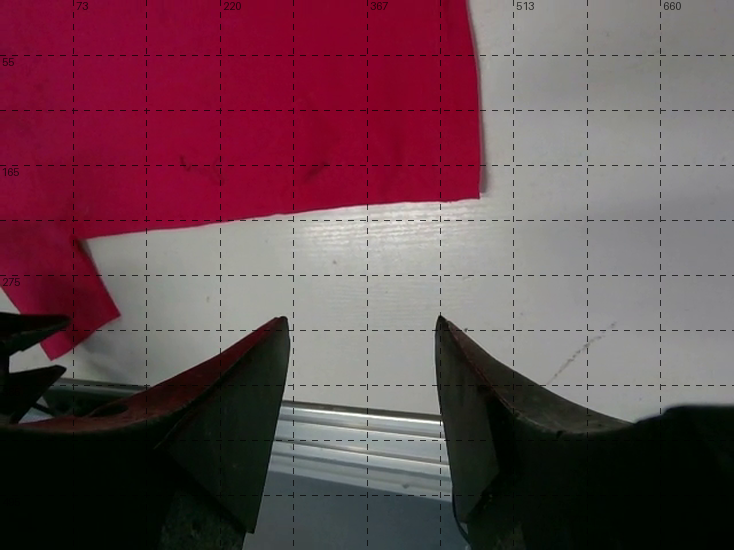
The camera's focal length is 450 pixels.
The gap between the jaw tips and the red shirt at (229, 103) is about 23.7 cm.
